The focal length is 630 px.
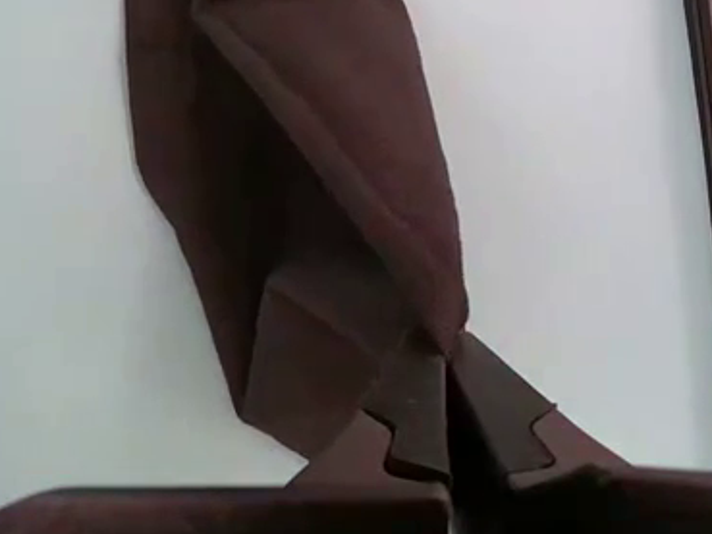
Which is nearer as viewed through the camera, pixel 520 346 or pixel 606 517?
pixel 606 517

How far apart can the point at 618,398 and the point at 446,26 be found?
0.22 m

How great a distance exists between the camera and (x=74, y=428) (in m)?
0.25

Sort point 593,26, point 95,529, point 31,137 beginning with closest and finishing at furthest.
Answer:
point 95,529, point 31,137, point 593,26

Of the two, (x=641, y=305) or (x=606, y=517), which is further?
(x=641, y=305)

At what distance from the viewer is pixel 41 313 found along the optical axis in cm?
24.9

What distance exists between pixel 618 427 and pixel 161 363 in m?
0.24

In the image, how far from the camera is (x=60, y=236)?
0.837ft

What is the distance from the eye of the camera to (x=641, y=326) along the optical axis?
346 mm

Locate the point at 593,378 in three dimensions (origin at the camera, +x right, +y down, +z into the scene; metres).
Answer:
(0.127, 0.060, 0.331)

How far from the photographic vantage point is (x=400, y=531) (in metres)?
0.04

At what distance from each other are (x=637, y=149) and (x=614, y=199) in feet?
0.12

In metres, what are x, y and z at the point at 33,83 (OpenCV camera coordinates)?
(-0.132, -0.076, 0.258)

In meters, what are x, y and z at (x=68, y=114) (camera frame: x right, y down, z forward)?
(-0.120, -0.064, 0.261)

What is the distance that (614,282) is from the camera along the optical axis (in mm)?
342

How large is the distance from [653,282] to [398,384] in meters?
0.32

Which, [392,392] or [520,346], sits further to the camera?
[520,346]

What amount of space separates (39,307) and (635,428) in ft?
0.98

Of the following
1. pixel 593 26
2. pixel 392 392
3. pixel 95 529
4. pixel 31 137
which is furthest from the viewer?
pixel 593 26

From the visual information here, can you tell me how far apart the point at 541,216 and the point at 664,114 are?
11.6 centimetres

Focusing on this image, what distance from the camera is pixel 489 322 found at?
314mm

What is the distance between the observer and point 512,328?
31.8 centimetres

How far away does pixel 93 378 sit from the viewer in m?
0.25
